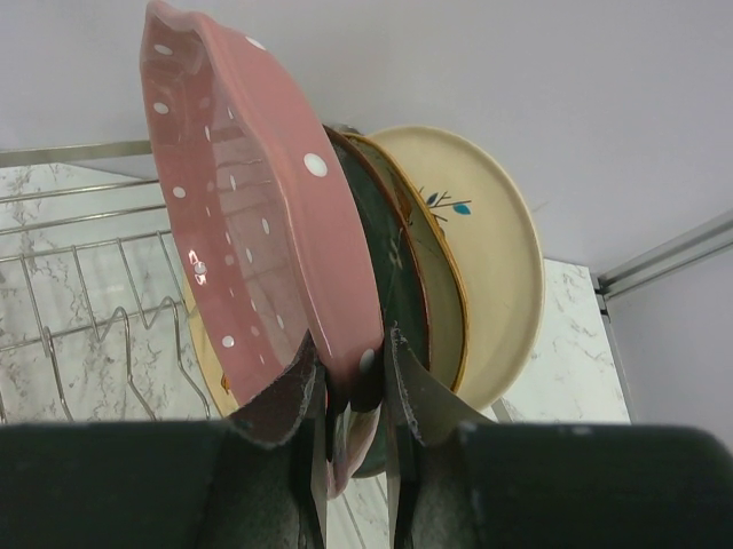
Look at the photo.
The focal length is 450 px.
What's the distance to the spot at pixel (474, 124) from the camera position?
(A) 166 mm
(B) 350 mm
(B) 350 mm
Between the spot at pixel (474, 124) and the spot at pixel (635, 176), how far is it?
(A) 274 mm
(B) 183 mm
(B) 183 mm
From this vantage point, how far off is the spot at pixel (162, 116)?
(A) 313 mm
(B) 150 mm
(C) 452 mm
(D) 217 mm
(D) 217 mm
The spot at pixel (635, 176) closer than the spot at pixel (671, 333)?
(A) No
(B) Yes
(B) Yes
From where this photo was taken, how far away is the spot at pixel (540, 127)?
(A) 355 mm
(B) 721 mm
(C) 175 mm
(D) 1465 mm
(A) 355 mm
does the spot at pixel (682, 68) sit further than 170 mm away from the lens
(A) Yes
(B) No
(A) Yes
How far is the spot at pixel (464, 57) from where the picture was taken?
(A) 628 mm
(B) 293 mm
(B) 293 mm
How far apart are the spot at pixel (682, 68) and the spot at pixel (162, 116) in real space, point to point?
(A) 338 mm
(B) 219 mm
(A) 338 mm
